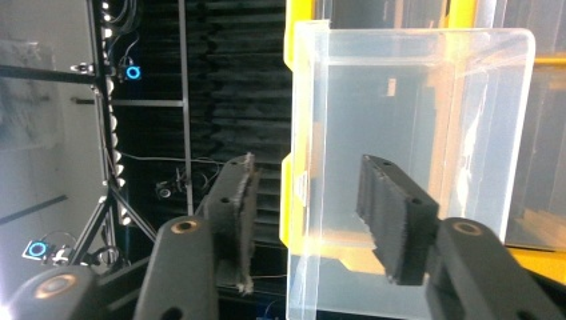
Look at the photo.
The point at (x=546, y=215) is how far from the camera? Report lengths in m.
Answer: 0.183m.
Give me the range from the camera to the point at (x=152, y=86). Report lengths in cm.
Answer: 216.2cm.
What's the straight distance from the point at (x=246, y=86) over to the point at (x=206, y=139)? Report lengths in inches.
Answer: 19.3in.
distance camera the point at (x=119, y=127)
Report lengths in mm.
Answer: 2291mm.
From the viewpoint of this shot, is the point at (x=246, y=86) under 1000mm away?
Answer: No.
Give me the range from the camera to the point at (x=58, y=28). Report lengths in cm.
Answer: 237.0cm.
